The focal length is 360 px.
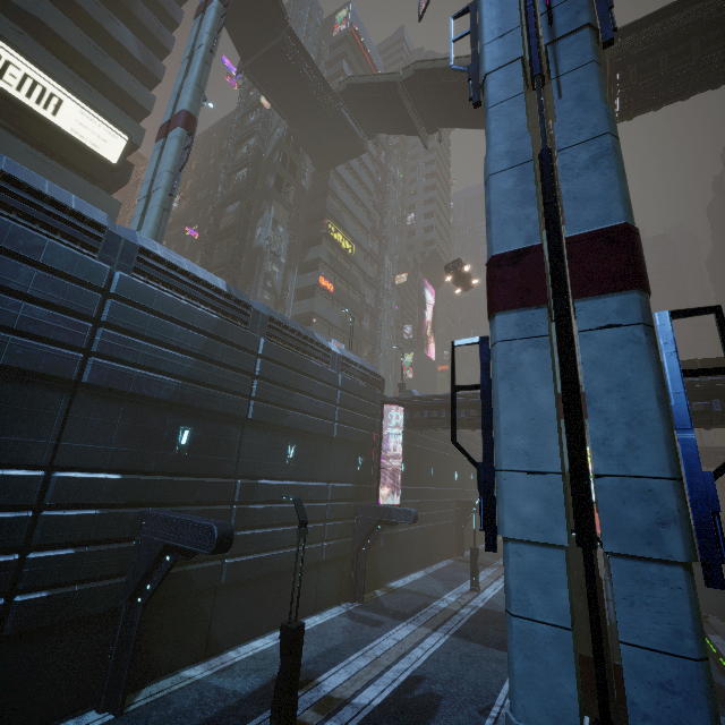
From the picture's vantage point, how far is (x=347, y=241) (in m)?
40.9

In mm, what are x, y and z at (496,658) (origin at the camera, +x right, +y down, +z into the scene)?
(5234, 11549, 14133)

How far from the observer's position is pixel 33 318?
9328 millimetres

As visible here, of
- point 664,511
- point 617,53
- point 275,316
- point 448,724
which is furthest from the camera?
point 617,53

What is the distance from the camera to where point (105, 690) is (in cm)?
960

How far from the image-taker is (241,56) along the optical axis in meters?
29.8

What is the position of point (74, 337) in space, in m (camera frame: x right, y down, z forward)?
(-7.98, -0.71, 10.04)

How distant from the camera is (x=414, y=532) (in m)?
26.7

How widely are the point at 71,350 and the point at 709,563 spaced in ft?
45.1

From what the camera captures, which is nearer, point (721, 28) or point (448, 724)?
point (448, 724)

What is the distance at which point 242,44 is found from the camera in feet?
96.1

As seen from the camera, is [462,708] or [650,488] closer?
[650,488]

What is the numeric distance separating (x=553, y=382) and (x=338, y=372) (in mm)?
16602

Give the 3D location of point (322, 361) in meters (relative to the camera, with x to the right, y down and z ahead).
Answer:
(-2.25, -0.03, 20.31)

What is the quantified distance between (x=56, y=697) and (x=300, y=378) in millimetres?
12475

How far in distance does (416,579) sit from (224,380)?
19820 mm

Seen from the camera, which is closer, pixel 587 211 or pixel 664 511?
pixel 664 511

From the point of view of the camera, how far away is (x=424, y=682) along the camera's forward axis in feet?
39.6

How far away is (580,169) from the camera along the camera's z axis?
600 centimetres

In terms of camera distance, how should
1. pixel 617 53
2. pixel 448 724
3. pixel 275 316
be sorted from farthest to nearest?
1. pixel 617 53
2. pixel 275 316
3. pixel 448 724

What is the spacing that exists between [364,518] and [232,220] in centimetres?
3078

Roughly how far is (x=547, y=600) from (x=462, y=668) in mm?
11828

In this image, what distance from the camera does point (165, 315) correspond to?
40.6 ft
